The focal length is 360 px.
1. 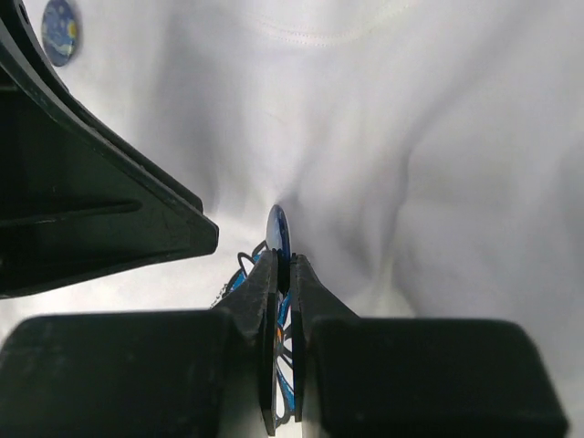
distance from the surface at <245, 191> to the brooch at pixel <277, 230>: 3.1 cm.
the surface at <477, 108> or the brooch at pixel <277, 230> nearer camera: The surface at <477, 108>.
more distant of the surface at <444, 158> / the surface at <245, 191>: The surface at <245, 191>.
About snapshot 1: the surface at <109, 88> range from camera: 22.0 cm.
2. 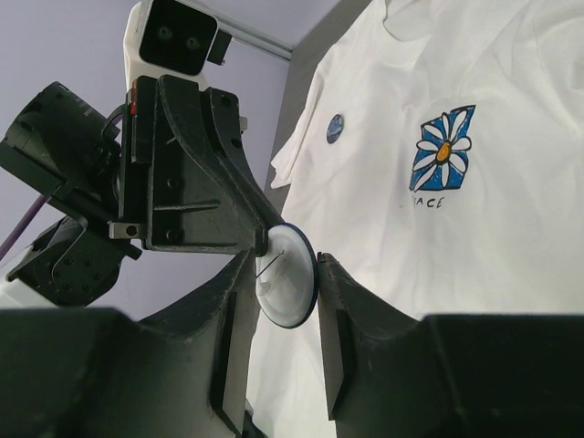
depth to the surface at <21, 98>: 63.6 cm.
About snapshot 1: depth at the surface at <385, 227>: 13.9 cm.
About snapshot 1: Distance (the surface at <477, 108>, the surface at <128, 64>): 19.1 cm.
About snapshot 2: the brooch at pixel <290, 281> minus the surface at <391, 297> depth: -19.2 cm.
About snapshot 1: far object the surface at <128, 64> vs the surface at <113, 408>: The surface at <128, 64>.
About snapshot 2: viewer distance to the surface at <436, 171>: 32.0 cm.
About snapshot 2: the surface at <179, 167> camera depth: 19.7 cm.
